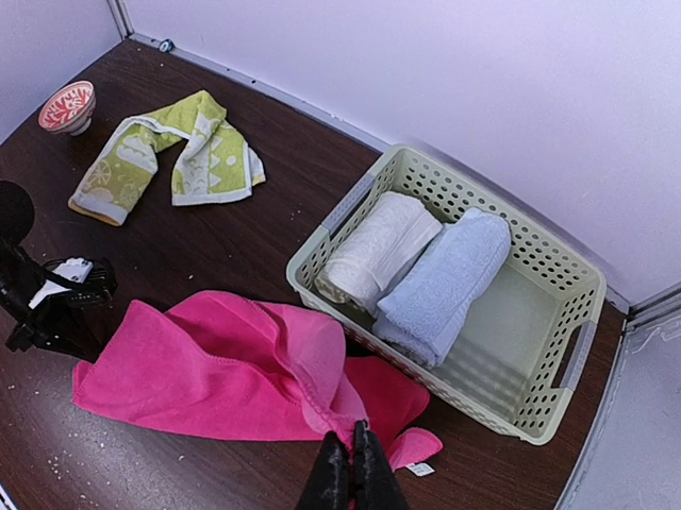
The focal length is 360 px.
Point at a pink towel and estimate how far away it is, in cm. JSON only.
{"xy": [223, 367], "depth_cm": 33.5}
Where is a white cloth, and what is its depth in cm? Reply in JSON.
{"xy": [369, 262], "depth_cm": 35.3}
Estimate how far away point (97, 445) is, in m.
0.299
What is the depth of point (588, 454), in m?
0.330
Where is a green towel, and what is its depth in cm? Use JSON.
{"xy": [216, 170], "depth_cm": 45.7}
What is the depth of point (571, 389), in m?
0.280
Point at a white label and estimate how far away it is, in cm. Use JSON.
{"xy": [421, 470], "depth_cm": 31.8}
